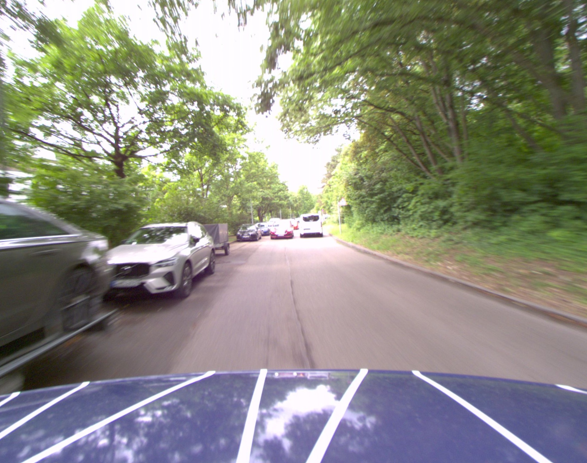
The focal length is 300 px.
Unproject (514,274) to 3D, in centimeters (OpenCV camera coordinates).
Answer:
(460, 89, 683)

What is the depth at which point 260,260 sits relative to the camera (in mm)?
12836

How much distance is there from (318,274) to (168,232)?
15.5ft

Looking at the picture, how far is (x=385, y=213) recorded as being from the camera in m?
17.7

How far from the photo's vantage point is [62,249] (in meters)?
2.95

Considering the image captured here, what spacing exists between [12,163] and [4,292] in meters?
3.97

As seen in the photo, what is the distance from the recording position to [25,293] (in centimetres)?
227

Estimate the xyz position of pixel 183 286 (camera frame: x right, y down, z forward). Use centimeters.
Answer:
(-231, 113, 597)

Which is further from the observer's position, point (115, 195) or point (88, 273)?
point (115, 195)

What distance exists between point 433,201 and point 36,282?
14.2m

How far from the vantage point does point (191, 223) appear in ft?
64.1

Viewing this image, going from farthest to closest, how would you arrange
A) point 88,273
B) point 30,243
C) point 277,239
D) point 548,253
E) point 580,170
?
point 277,239
point 580,170
point 548,253
point 88,273
point 30,243

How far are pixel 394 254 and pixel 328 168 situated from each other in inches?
2037

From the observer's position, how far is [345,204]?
23966 millimetres

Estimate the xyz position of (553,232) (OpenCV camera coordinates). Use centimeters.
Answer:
(583, 0, 738)

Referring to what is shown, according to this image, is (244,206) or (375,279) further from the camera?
(244,206)

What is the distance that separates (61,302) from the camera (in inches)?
106

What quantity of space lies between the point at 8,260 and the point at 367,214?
20.9 metres

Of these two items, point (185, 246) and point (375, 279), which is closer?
point (185, 246)

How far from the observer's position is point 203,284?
808cm

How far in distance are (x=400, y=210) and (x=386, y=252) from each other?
4.49 metres

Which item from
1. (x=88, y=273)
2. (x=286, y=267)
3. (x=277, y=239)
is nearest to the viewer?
(x=88, y=273)

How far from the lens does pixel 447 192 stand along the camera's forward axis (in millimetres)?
13876
